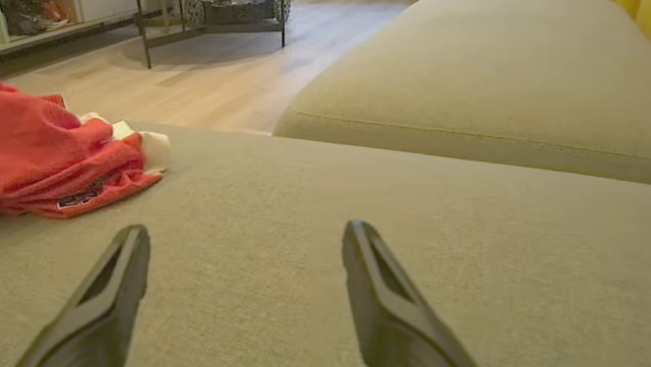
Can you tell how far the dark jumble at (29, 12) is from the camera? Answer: 228.8 centimetres.
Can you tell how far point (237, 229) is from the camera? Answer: 34.4 centimetres.
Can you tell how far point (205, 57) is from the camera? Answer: 236.9 centimetres.
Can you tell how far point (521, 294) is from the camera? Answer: 28.9 centimetres.
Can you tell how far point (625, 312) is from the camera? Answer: 27.9 centimetres.
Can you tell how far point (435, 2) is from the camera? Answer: 137.7 centimetres.
